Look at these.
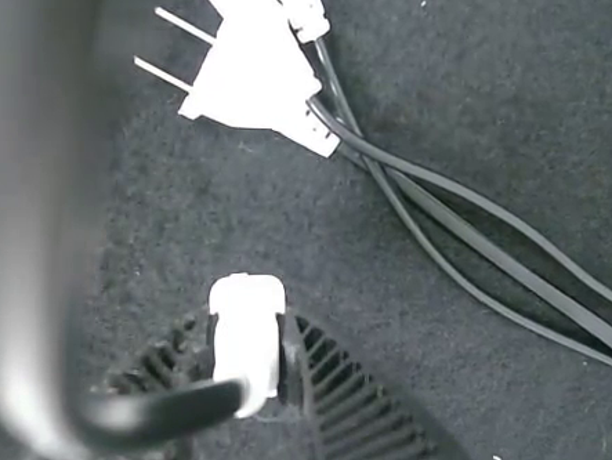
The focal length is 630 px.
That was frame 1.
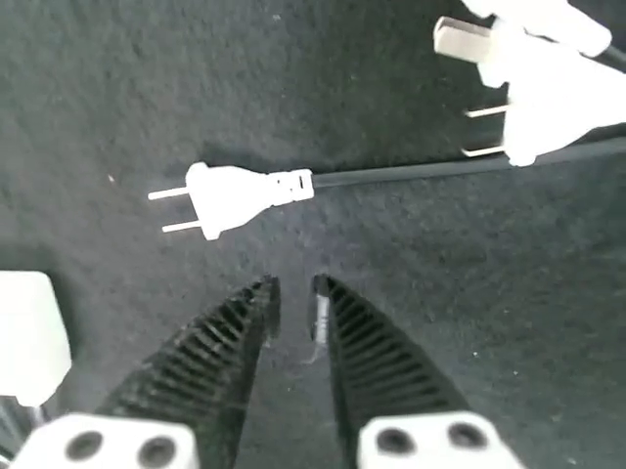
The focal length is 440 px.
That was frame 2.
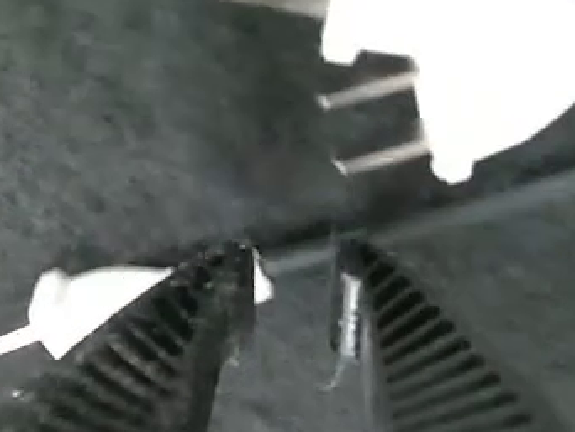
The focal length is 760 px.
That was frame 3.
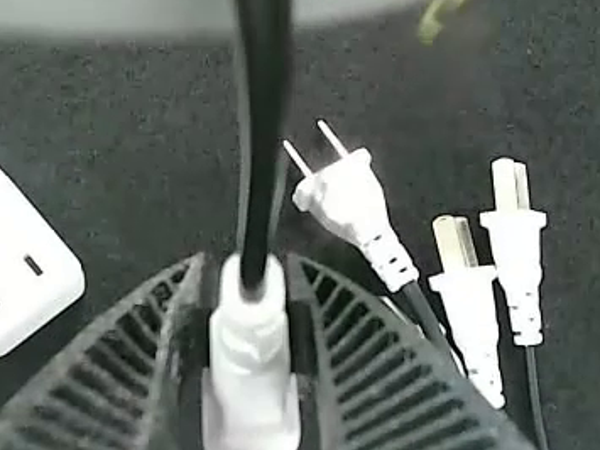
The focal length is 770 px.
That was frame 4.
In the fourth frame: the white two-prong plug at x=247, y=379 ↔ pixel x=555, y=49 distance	183 mm
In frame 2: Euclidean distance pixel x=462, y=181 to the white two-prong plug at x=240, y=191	75 mm
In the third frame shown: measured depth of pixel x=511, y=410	93 mm
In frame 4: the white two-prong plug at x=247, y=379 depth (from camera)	119 mm
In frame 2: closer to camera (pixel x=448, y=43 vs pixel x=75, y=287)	Pixel x=448, y=43
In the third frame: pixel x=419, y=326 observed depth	111 mm
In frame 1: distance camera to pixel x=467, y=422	185 mm
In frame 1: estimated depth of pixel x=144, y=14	152 mm
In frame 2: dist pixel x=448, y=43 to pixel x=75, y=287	165 mm
